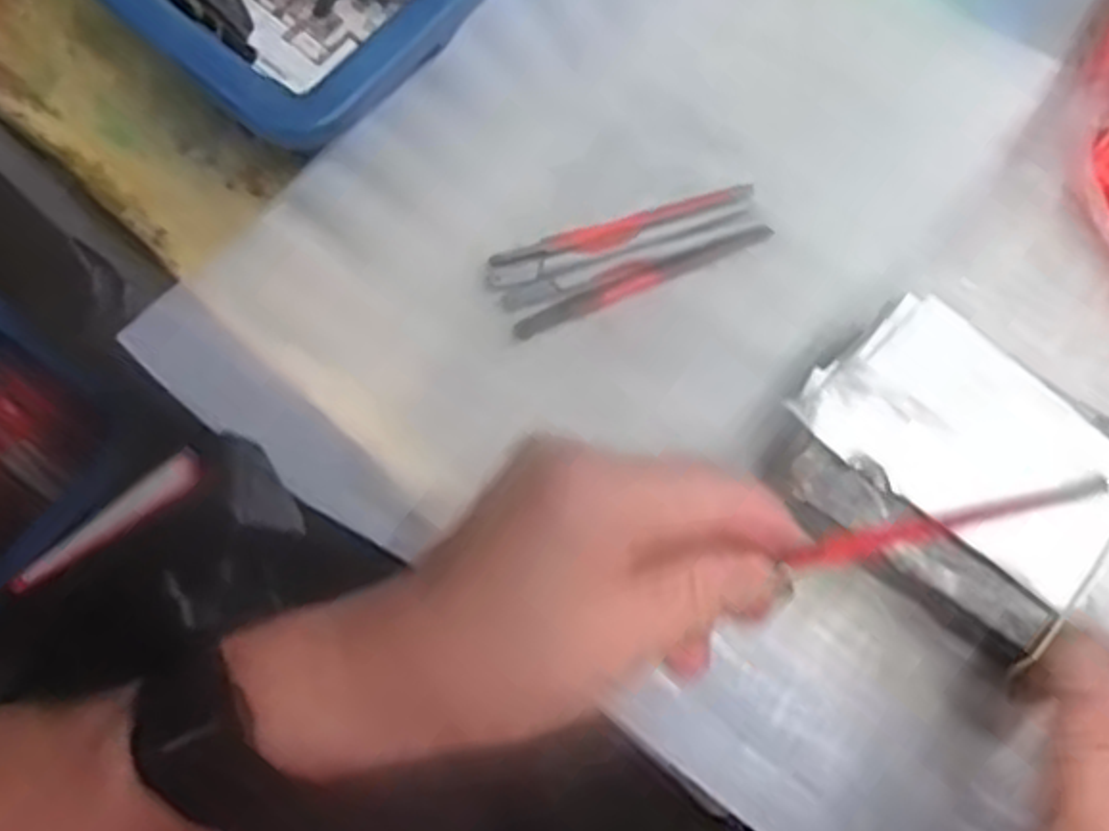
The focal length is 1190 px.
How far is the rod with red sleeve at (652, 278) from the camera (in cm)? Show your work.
Endpoints: (512, 331), (764, 224)
Real size: about 10.2 cm
Size in pixels = sqrt((764 - 512)^2 + (331 - 224)^2) = 274 px
Depth = focal length * real size / size in pixels = 1190 * 10.2 / 274 = 44.3 cm
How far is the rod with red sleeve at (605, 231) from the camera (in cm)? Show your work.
Endpoints: (488, 269), (753, 196)
Real size: about 10.4 cm
Size in pixels = sqrt((753 - 488)^2 + (269 - 196)^2) = 275 px
Depth = focal length * real size / size in pixels = 1190 * 10.4 / 275 = 45.0 cm
